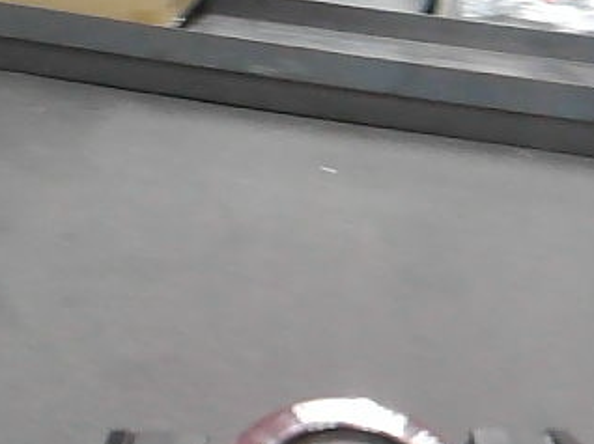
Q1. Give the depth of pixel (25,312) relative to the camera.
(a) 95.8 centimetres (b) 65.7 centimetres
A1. (b)

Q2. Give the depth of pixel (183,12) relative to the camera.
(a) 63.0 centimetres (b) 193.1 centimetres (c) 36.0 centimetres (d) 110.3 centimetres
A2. (d)

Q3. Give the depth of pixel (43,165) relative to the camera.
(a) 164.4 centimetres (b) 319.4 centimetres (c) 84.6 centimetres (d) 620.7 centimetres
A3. (c)

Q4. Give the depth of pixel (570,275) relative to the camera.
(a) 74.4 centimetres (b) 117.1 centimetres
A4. (a)

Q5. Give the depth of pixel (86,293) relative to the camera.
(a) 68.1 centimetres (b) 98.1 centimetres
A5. (a)

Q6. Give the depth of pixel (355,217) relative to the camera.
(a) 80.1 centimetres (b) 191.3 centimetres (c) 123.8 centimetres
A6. (a)

